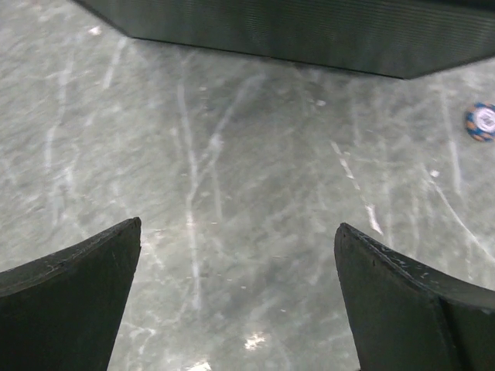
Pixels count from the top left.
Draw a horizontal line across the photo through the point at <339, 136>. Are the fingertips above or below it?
below
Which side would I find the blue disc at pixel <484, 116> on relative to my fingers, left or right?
right
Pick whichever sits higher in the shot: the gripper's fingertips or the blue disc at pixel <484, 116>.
the blue disc at pixel <484, 116>
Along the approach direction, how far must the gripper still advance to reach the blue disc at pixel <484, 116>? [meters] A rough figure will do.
0.21
